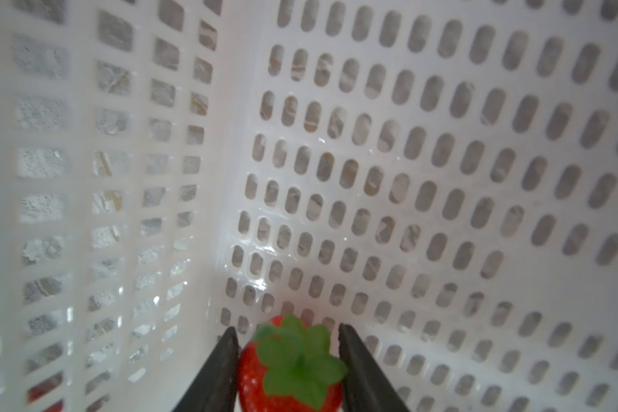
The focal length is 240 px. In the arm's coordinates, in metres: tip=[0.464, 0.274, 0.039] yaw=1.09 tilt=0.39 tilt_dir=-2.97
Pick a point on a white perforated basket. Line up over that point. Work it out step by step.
White perforated basket: pixel (376, 158)
Going straight down, the gripper lands at: (293, 340)
Offset right in the picture: about 0.028 m
Offset up in the picture: about 0.067 m
Picture right, in the arm's axes = (cos(yaw), sin(yaw)) = (cos(1.09), sin(1.09)) = (0.462, 0.887)
Picture up, in the arm's axes = (-sin(yaw), cos(yaw)) = (-0.887, 0.462)
Move = offset right * picture right + offset up * picture up = 0.028 * (0.462, 0.887) + 0.067 * (-0.887, 0.462) = (-0.046, 0.056) m
New position = tip + move = (0.464, 0.274) + (-0.046, 0.056) = (0.418, 0.330) m
Length of the move = sqrt((-0.046)^2 + 0.056^2) = 0.072 m
Already lined up (within 0.02 m)? 0.072 >= 0.02, so no
